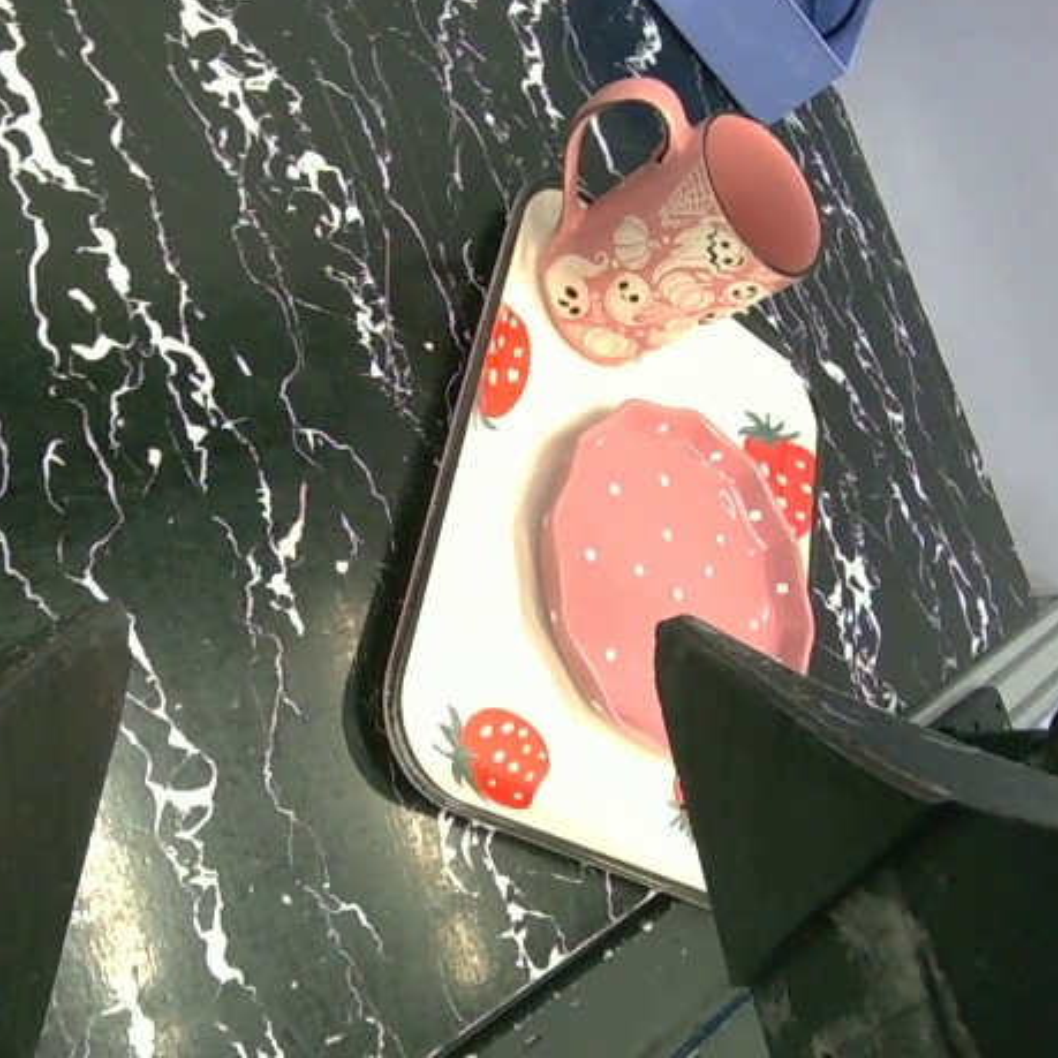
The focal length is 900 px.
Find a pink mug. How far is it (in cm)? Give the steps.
Position in the image: (681, 240)
Endpoints: (540, 265), (779, 145)
Size in pixels = √((779 - 540)² + (265 - 145)²) = 267 px
Real size ≈ 12.7 cm
Distance = focal length × real size / size in pixels = 900 × 12.7 / 267 = 42.8 cm
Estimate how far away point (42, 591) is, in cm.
31.7
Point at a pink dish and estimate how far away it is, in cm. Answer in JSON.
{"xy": [681, 540], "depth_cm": 49.0}
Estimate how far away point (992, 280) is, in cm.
77.0
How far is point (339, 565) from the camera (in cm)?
38.6
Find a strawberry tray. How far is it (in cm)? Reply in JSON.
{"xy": [473, 621], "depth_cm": 40.9}
